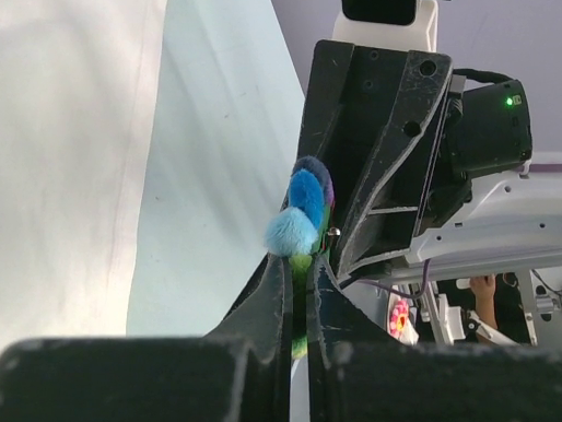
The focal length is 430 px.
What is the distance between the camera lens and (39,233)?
0.272 meters

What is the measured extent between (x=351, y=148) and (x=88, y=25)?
0.802 feet

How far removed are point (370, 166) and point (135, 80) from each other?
0.261m

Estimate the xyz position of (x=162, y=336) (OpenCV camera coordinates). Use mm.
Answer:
(-94, 100, 346)

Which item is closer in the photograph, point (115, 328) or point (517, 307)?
point (115, 328)

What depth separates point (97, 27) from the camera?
34.3 cm

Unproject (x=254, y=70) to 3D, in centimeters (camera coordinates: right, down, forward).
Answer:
(-3.6, -19.0, 58.1)

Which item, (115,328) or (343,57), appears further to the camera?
(115,328)

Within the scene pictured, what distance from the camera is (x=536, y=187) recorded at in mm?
362

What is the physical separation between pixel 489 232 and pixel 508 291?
3.657 ft

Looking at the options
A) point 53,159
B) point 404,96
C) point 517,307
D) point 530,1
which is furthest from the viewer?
point 517,307

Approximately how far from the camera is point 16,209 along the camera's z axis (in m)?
0.262

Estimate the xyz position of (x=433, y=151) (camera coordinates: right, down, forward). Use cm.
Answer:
(8.0, -3.1, 22.0)

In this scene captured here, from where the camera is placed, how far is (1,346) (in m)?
0.240

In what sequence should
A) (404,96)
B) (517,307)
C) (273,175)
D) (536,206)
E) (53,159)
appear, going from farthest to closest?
(517,307)
(273,175)
(536,206)
(53,159)
(404,96)

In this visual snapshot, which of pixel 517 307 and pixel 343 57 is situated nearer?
pixel 343 57

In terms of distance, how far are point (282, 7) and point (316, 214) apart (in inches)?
27.65

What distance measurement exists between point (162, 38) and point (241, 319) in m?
0.388

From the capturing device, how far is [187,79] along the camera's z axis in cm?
44.0

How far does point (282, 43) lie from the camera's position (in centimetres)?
69.3

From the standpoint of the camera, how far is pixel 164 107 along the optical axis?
39.8 cm

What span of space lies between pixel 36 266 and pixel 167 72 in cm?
22.4

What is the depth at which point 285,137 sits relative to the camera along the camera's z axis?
63.9cm
